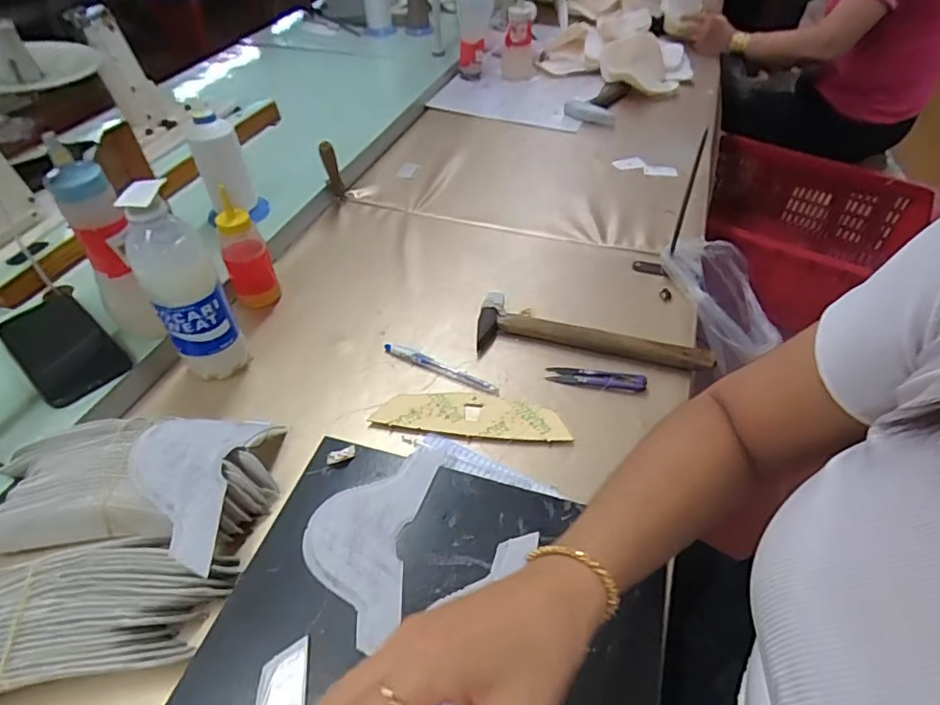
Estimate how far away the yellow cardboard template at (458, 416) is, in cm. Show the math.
Edge pixels: (369, 416), (571, 433)
Actual size ≈ 20.0 cm
Size in the image = √((571 − 369)² + (433 − 416)²) = 203 px
Focal length ≈ 540 px
Distance from the camera = focal length × actual size / size in the image = 540 × 20.0 / 203 = 53.2 cm
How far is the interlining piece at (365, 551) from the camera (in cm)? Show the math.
Edge pixels: (421, 448), (366, 655)
Actual size ≈ 17.0 cm
Size in the image = √((421 − 366)² + (655 − 448)²) = 214 px
Distance from the camera = focal length × actual size / size in the image = 540 × 17.0 / 214 = 42.9 cm
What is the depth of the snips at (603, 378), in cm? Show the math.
Edge pixels: (548, 373), (646, 384)
Actual size ≈ 10.3 cm
Size in the image = √((646 − 548)² + (384 − 373)²) = 99 px
Distance from the camera = focal length × actual size / size in the image = 540 × 10.3 / 99 = 56.2 cm
